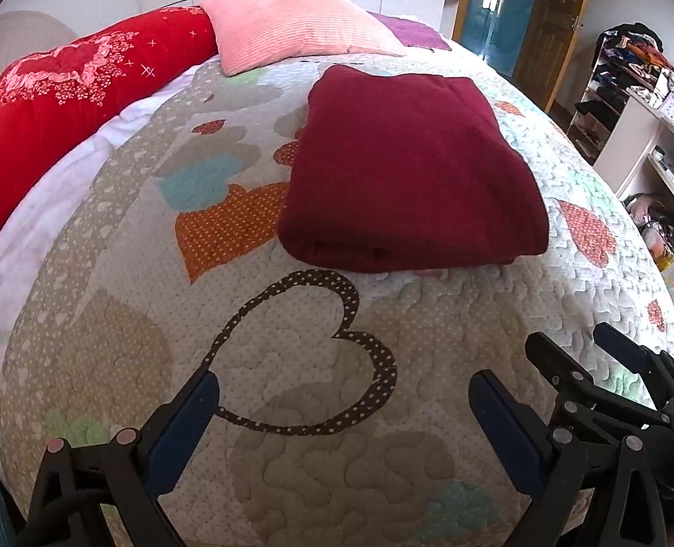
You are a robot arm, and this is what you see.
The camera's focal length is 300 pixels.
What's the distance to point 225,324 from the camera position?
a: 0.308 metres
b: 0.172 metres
b
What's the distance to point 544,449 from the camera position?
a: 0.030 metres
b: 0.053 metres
b
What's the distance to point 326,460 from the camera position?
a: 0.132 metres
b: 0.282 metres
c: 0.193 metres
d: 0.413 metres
a
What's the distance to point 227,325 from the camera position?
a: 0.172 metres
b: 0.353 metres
a
